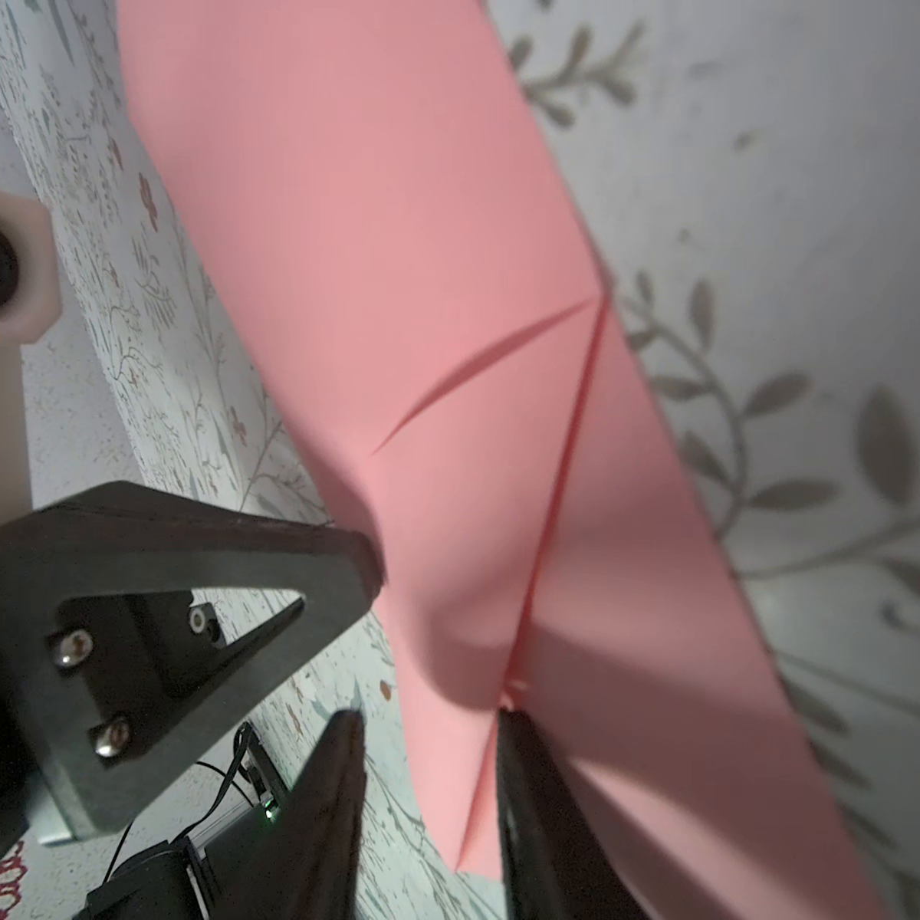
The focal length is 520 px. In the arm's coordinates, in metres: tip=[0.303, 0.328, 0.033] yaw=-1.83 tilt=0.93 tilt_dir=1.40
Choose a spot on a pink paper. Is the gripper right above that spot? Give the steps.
Pink paper: at (340, 132)
Where the gripper would land: (477, 701)
Error right in the picture ~ -0.028 m
Error up in the picture ~ 0.090 m
Picture right, in the arm's axes = (cos(yaw), sin(yaw)) = (cos(-1.83), sin(-1.83)) = (-0.256, -0.967)
Picture up, in the arm's axes = (-sin(yaw), cos(yaw)) = (0.967, -0.256)
Move = error right * picture right + error up * picture up = -0.028 * (-0.256, -0.967) + 0.090 * (0.967, -0.256) = (0.094, 0.004) m
Goal = tip + move = (0.303, 0.328) + (0.094, 0.004) = (0.397, 0.332) m
Distance to move = sqrt(0.094**2 + 0.004**2) = 0.094 m
Lined up (within 0.02 m)? 0.094 >= 0.02, so no
